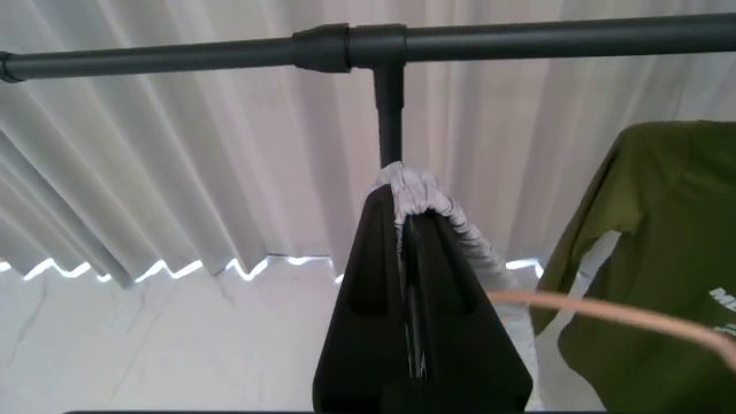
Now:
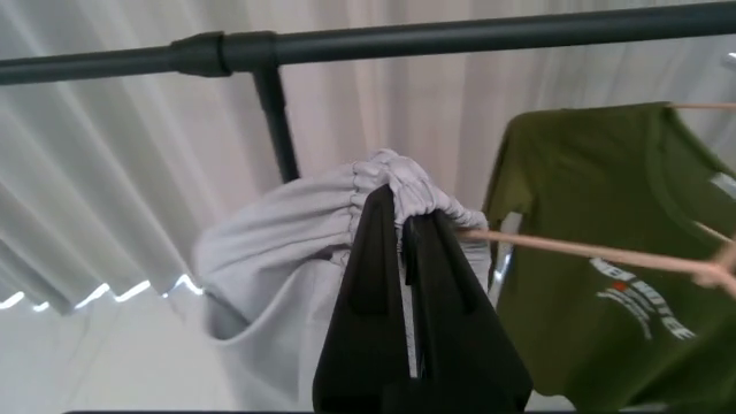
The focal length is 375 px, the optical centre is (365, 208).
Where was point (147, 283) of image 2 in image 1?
[200, 263]
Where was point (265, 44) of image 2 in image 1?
[396, 38]
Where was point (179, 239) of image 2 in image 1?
[235, 225]
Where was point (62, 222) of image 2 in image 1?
[129, 200]
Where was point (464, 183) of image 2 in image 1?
[529, 190]
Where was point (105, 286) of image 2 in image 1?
[161, 263]
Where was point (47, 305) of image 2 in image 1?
[109, 277]
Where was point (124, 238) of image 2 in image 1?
[184, 220]
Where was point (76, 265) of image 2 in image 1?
[138, 241]
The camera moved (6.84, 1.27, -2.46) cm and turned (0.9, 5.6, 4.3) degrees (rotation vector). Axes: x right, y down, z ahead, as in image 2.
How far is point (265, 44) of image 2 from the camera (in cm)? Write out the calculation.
Match in image 1: (396, 38)
Lens distortion: small
Corrected for the turn = (396, 38) rotated by (-0.9, -5.6, -4.3) degrees = (347, 45)
Disparity in x = 347 - 265 = 82 px
Pixels from centre = 347 - 365 = -18 px
Depth = (focal length * move right - pixels from centre * move ahead) / disparity = (375 * 6.84 - (-18) * (-2.46)) / 82 = (2565 - 44.28) / 82 = 2520.72 / 82 = 30.7 cm
